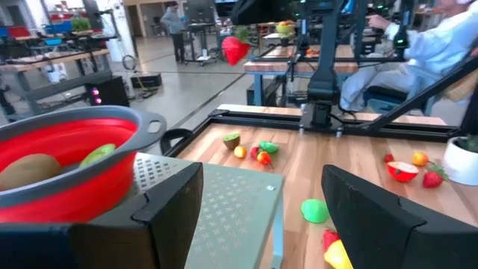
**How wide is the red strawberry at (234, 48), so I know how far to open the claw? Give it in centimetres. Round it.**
Something like 3 cm.

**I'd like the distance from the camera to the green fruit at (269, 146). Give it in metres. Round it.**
Roughly 0.63 m.

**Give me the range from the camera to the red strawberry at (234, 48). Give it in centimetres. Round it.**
Around 29 cm.

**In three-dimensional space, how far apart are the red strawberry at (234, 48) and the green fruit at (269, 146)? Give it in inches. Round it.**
Roughly 15 in.

